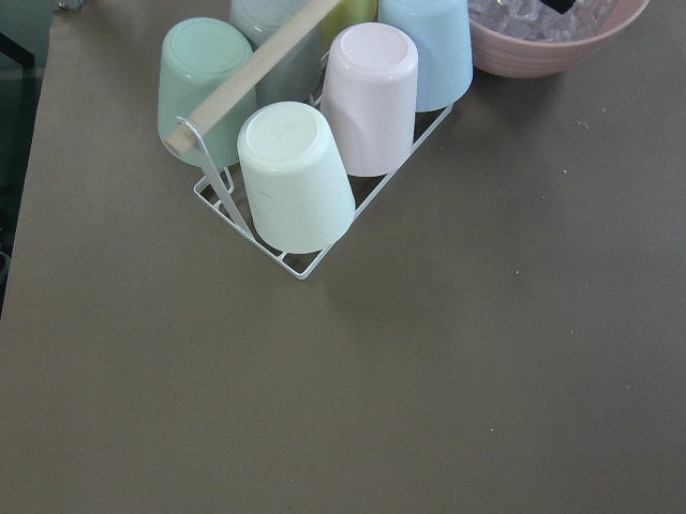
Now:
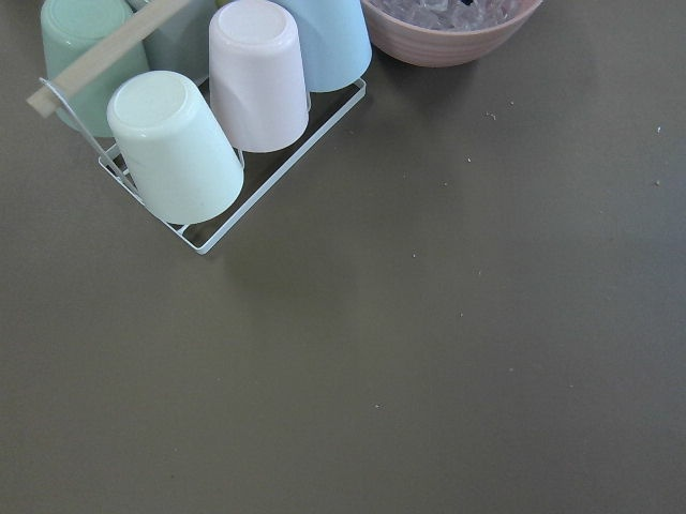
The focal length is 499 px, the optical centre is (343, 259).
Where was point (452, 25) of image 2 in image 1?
[543, 34]
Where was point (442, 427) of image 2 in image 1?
[561, 450]
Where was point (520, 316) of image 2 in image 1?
[632, 331]
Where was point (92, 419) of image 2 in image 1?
[206, 450]
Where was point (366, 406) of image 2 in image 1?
[480, 430]
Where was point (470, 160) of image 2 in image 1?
[565, 171]
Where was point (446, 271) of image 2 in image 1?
[551, 287]
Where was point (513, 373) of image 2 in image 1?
[631, 391]
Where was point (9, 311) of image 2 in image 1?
[115, 343]
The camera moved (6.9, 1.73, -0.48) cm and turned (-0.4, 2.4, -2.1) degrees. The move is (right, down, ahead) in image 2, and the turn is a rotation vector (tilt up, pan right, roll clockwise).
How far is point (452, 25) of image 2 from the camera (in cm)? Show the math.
Same point in image 1: (543, 34)
Lens distortion: small
Corrected for the turn = (543, 34) rotated by (0.4, -2.4, 2.1) degrees = (528, 40)
Disparity in x = 528 - 452 = 76 px
Pixels from centre = 528 - 343 = 185 px
Depth = (focal length * move right - pixels from centre * move ahead) / disparity = (499 * 6.9 - 185 * (-0.48)) / 76 = (3443.1 - (-88.8)) / 76 = 3531.9 / 76 = 46.5 cm
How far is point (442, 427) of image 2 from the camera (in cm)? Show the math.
Same point in image 1: (561, 450)
Lens distortion: small
Corrected for the turn = (561, 450) rotated by (0.4, -2.4, 2.1) degrees = (529, 450)
Disparity in x = 529 - 442 = 87 px
Pixels from centre = 529 - 343 = 186 px
Depth = (focal length * move right - pixels from centre * move ahead) / disparity = (499 * 6.9 - 186 * (-0.48)) / 87 = (3443.1 - (-89.28)) / 87 = 3532.38 / 87 = 40.6 cm
